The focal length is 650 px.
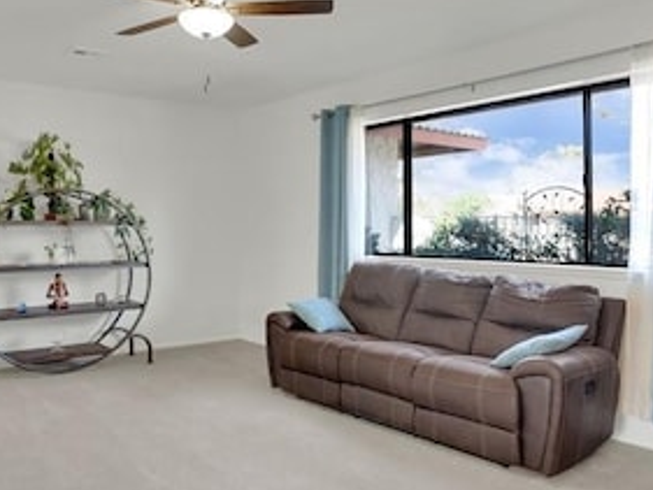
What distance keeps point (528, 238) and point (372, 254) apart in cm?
142

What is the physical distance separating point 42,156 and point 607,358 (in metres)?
4.43

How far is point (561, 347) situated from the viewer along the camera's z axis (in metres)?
3.56

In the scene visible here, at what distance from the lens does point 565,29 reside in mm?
4077

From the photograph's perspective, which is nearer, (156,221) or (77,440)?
(77,440)

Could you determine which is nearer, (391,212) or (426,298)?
(426,298)

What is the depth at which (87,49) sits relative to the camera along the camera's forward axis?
4.47 m

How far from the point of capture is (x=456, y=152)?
504 centimetres

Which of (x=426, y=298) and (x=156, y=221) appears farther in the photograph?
(x=156, y=221)

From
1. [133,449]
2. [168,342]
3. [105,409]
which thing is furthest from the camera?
[168,342]

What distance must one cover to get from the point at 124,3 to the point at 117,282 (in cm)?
318

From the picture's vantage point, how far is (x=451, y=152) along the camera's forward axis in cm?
507

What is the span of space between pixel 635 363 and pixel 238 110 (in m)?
4.56

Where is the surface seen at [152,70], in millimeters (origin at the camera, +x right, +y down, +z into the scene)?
(-1405, -1398, 5102)

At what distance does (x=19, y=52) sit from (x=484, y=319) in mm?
3661

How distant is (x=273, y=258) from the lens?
6.49 m

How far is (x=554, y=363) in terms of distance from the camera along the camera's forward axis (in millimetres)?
3303

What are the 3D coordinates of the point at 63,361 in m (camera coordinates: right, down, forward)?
(-2.20, 0.96, 5.36)

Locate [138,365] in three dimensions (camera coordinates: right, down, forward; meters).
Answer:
(-1.63, 1.03, 5.56)

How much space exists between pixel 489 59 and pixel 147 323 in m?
3.95

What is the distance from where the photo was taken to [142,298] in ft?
20.7

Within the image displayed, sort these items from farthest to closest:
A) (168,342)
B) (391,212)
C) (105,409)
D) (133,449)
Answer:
(168,342) > (391,212) > (105,409) > (133,449)

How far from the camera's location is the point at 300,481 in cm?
318
